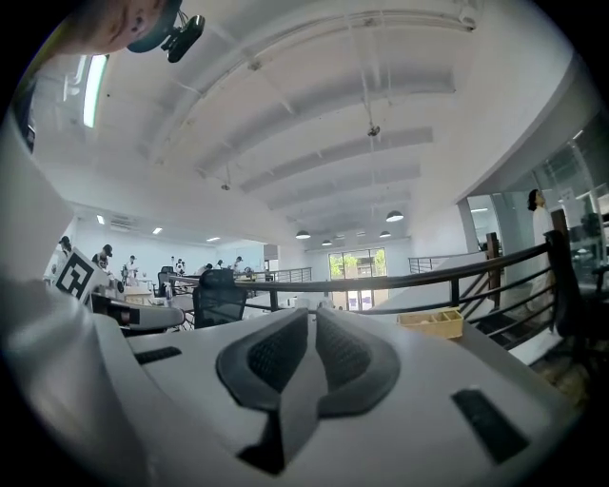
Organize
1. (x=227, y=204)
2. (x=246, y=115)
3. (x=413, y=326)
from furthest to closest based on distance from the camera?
(x=227, y=204)
(x=246, y=115)
(x=413, y=326)

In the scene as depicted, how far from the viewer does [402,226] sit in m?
5.307

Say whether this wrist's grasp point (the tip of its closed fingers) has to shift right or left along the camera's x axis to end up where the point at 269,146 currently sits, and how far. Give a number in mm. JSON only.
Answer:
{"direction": "left", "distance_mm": 884}

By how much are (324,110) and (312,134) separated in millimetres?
761

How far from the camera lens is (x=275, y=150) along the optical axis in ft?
9.813

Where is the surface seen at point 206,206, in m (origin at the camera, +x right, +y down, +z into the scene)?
(-2.770, -0.868, 3.301)

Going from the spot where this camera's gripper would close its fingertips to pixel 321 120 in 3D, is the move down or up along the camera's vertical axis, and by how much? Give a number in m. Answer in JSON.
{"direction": "up", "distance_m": 2.332}

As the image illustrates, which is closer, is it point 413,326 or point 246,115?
point 413,326

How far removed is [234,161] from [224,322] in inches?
137.89

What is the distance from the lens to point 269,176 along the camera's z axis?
12.830 ft

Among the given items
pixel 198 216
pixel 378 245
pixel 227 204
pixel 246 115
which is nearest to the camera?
pixel 246 115

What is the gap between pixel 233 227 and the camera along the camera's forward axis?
13.553ft

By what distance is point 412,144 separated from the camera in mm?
2524

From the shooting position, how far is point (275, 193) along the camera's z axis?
481.5 cm

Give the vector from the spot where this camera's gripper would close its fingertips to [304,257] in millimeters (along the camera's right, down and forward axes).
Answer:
(-198, 770, 6366)

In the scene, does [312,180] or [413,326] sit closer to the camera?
[413,326]

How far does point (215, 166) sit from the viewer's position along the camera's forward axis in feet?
9.335

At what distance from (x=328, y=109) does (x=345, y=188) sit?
9.049 feet

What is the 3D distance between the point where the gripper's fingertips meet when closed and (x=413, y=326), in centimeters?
70.5

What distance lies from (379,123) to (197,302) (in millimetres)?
3962

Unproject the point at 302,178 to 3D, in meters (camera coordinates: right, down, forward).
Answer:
(-0.224, -1.849, 4.138)

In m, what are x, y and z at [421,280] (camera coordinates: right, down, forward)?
(0.709, 0.260, 0.758)

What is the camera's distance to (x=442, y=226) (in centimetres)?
316.7

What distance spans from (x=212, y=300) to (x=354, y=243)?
584.6 cm

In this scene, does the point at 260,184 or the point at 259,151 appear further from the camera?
the point at 260,184

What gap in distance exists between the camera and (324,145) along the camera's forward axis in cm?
296.9

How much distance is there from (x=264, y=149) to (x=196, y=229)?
2.558m
